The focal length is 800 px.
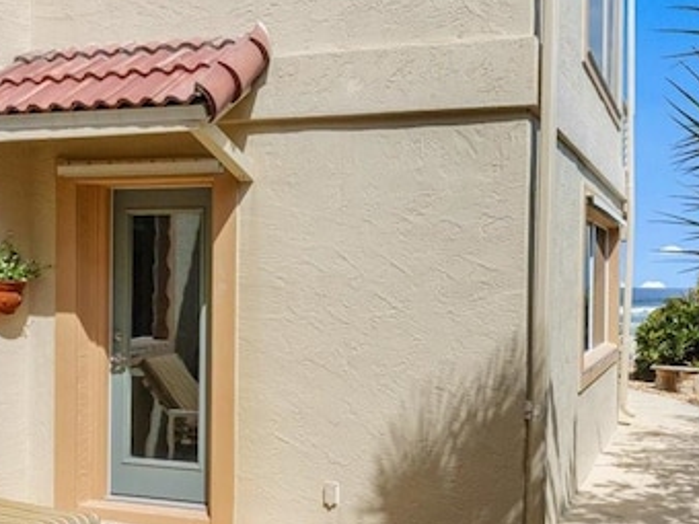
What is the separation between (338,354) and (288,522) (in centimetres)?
156

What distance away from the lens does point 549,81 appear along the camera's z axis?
20.7ft

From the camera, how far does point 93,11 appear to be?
8096 millimetres

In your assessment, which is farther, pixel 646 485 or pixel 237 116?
pixel 646 485

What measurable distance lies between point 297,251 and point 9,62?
3528mm

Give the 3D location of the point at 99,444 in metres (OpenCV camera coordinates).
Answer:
(-2.42, 1.79, 8.19)

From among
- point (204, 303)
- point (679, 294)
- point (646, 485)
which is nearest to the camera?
point (204, 303)

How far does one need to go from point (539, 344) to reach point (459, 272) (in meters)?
0.87

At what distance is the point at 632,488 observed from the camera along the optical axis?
912 cm

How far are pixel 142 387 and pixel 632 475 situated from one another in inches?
233

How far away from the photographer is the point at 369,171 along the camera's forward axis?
687 cm

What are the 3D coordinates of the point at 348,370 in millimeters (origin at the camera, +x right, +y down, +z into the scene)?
(3, 935, 6959)

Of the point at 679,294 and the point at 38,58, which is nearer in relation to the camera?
the point at 38,58

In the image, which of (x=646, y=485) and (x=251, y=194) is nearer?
(x=251, y=194)

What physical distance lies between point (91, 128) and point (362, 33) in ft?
7.87

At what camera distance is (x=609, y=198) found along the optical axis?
1125 centimetres

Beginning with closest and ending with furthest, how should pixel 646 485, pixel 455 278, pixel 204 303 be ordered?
pixel 455 278 < pixel 204 303 < pixel 646 485

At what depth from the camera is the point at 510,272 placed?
21.0 feet

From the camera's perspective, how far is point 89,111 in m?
6.83

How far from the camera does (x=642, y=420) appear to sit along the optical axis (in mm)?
13702

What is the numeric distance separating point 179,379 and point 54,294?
1451 mm

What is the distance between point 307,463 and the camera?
23.3 ft

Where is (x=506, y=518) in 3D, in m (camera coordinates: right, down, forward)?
(1.27, 2.07, 6.41)
